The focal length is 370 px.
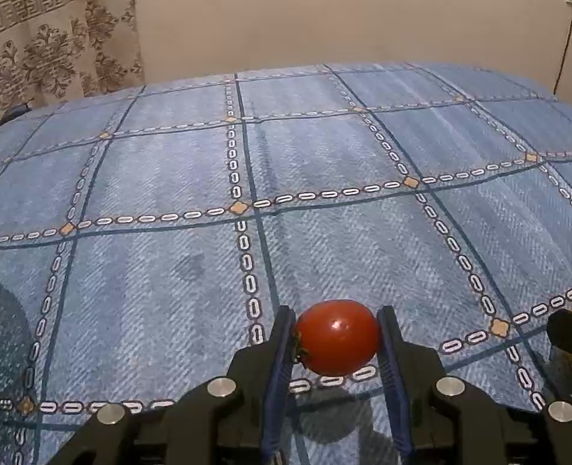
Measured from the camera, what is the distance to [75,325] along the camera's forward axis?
0.177 meters

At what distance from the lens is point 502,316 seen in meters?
0.174

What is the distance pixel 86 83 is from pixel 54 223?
769 mm

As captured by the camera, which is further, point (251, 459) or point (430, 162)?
point (430, 162)

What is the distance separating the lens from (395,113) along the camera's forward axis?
1.136 ft

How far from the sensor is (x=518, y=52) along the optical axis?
100.1cm

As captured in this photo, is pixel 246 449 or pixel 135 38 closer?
pixel 246 449

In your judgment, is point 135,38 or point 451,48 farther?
point 451,48

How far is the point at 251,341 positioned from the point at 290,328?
0.238ft

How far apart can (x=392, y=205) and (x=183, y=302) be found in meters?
0.149

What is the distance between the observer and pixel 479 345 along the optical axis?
16.3 cm

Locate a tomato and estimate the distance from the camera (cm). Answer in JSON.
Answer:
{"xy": [337, 337], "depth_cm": 10.6}

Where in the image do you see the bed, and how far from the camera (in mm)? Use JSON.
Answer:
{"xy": [337, 193], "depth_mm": 255}

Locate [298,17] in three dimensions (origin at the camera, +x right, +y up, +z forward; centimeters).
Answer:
(1.8, 61.5, 93.1)

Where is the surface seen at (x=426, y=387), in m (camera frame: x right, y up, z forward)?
(0.032, -0.037, 0.077)

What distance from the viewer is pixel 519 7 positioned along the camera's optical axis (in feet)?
2.924

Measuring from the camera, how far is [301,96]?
0.387 m

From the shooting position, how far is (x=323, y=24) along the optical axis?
0.951 meters
